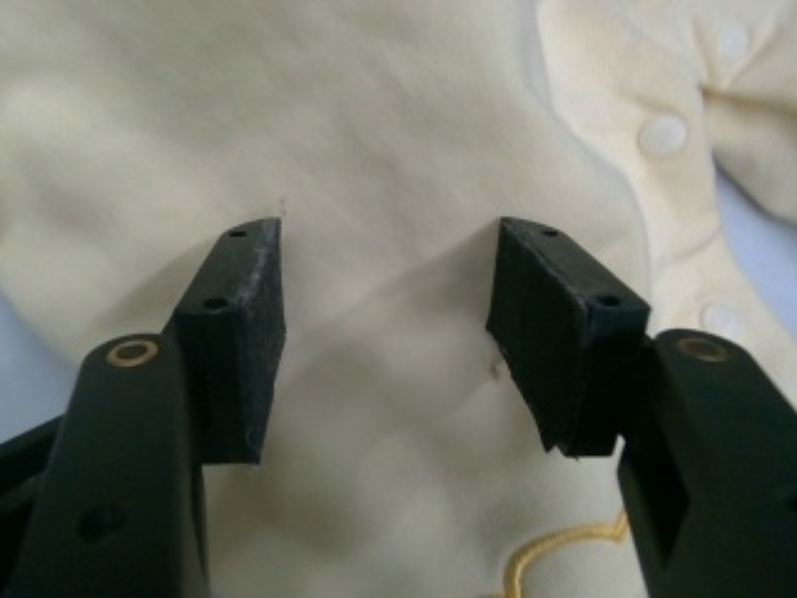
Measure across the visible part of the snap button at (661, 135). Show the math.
Real span ~ 1.5 cm
Endpoints: (641, 135), (686, 135)
Span in pixels = 686 - 641 = 45 px
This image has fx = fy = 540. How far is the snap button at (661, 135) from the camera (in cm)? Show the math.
Depth = focal length * real span / span in pixels = 540 * 1.5 / 45 = 18.0 cm
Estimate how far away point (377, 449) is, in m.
0.127
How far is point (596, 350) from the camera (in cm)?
8.3
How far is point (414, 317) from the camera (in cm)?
12.7
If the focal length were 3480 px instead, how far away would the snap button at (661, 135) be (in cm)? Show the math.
Depth = focal length * real span / span in pixels = 3480 * 1.5 / 45 = 116.0 cm
